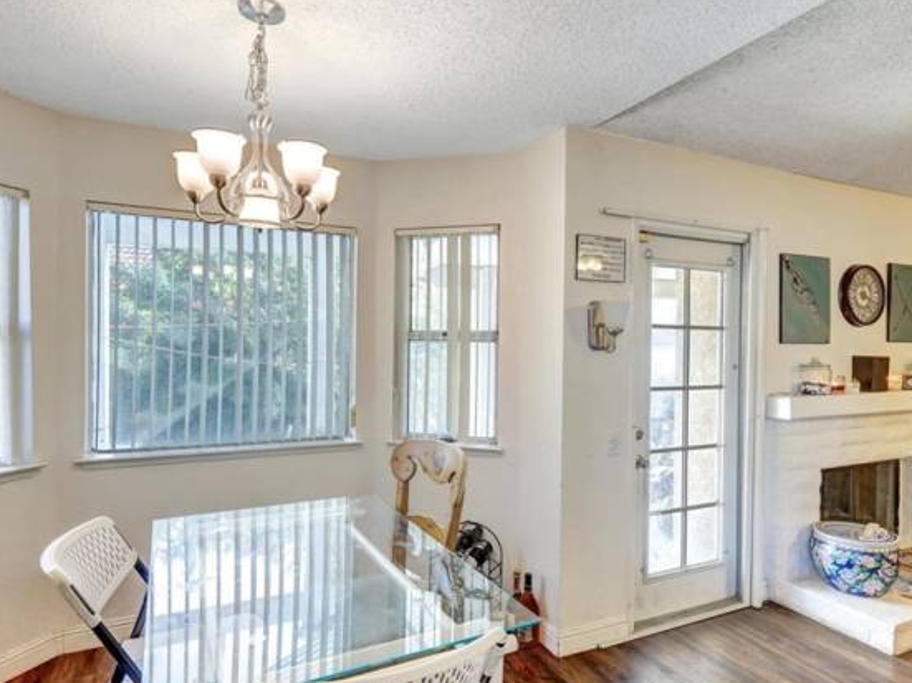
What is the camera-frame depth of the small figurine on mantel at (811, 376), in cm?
323.8
